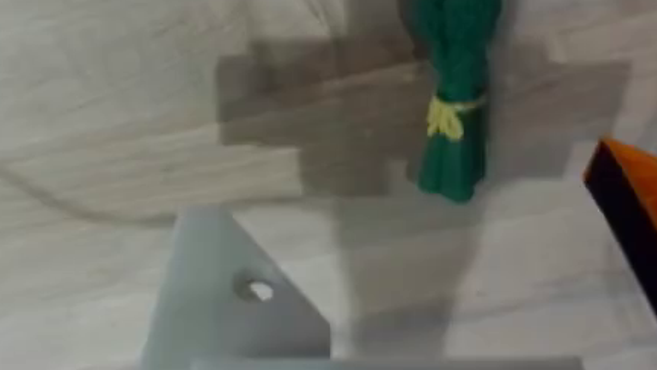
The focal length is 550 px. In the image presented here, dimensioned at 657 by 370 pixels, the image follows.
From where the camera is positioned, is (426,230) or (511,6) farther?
(426,230)

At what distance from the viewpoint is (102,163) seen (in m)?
0.244

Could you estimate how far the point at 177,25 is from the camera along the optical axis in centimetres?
22.5

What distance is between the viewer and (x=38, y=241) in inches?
10.03

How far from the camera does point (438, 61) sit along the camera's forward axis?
0.720 feet

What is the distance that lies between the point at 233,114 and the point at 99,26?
0.211 feet

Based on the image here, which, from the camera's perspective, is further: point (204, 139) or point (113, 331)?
point (113, 331)

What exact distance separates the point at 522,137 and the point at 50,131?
20.8 centimetres

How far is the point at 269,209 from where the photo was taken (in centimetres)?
25.6

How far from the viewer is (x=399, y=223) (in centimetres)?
26.2

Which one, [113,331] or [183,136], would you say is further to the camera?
[113,331]

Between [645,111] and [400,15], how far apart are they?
121mm

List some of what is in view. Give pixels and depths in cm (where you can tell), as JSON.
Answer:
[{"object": "bare white holder", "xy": [230, 315]}, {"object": "green toy vegetable", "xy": [455, 70], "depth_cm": 21.5}]

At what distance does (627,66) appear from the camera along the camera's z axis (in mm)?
242

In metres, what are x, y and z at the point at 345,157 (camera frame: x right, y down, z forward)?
(0.008, -0.012, 0.249)

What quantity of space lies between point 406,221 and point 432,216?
1.2 cm

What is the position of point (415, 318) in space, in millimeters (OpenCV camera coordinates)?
(44, 68, 283)

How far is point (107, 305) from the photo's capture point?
0.881 feet
